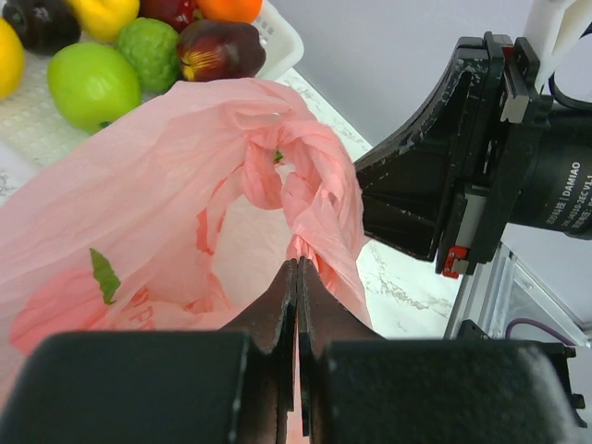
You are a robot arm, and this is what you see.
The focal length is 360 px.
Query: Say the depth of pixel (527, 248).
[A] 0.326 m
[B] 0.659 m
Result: [B] 0.659 m
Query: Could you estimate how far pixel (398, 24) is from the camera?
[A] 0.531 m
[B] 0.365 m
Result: [A] 0.531 m
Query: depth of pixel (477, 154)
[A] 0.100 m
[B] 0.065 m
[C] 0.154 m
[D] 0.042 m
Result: [C] 0.154 m
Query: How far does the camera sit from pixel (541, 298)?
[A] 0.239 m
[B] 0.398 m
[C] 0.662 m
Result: [C] 0.662 m
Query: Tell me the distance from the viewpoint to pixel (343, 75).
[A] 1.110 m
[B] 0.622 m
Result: [B] 0.622 m
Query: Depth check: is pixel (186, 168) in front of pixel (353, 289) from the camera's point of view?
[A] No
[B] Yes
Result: [A] No
